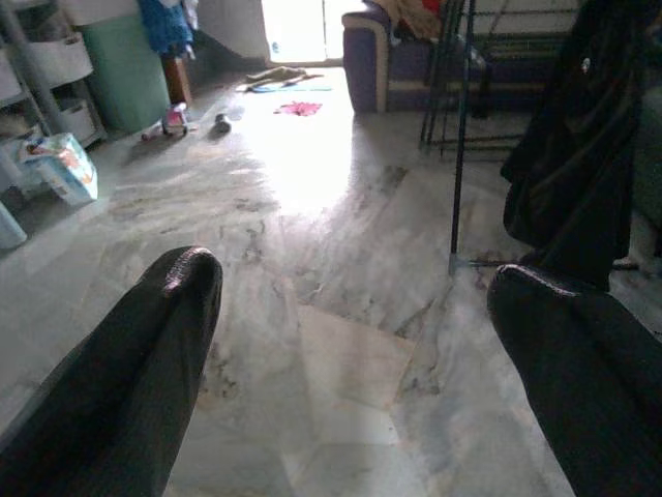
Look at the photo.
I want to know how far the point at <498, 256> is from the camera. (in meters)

1.234 m

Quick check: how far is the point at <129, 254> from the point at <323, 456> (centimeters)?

89.4 cm

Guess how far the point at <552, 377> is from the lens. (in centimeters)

7.6 cm

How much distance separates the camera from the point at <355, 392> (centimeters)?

90.2 cm

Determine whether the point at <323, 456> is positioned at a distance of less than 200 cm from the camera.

yes

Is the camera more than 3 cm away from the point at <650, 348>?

yes

